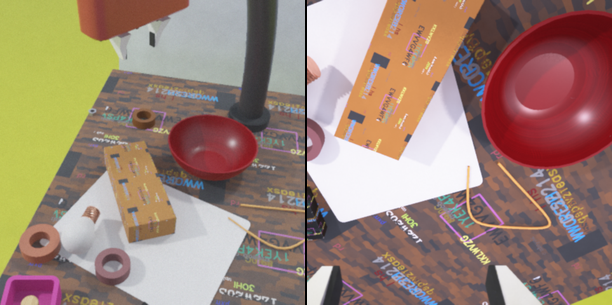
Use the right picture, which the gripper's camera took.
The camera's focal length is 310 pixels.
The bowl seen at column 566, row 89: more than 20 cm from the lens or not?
yep

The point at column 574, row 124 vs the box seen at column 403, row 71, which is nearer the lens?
the box seen at column 403, row 71

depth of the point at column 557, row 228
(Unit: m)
0.520 m

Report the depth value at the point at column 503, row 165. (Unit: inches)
17.3 in

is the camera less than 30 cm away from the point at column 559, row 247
nope

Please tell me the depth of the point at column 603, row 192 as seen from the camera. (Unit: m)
0.491 m

